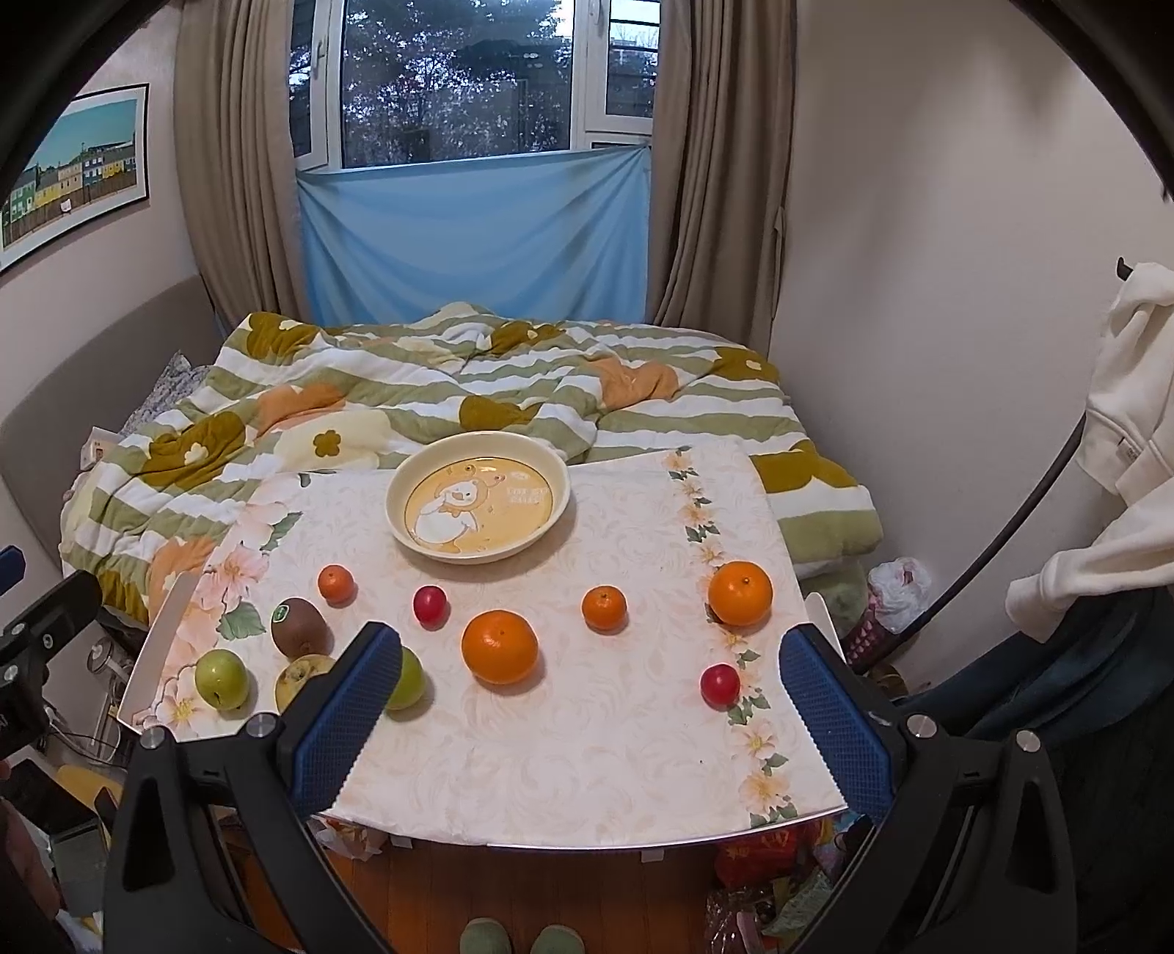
- If the image were flipped left-to-right, on which side of the large orange at (x=499, y=643) would the red cherry tomato at (x=719, y=680) be, left or right? Return JSON.
- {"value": "left"}
- Pulling a string tight with the red cherry tomato at (x=719, y=680) as the anchor and the large orange at (x=499, y=643) as the far end, which way does it stretch in the image, left or right? Return JSON.
- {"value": "left"}
